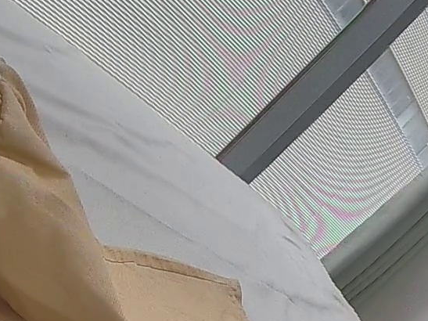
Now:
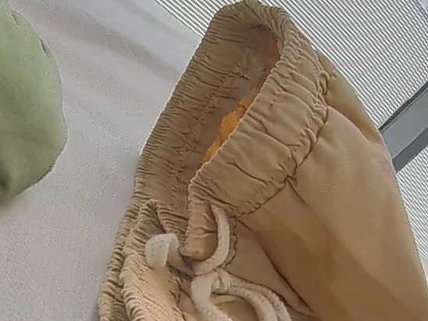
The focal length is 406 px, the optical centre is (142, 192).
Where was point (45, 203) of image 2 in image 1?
out of view
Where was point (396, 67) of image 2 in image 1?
[278, 53]
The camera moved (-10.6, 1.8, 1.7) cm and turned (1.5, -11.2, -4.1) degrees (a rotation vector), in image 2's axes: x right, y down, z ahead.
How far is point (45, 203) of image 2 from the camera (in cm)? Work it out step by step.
Match in image 1: out of view, so can't triangulate
Depth by eye ~ 17.0 cm
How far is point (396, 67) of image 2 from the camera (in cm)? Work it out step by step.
Match in image 1: (278, 53)
Lens distortion: too large to triangulate
Depth by eye ~ 120.5 cm
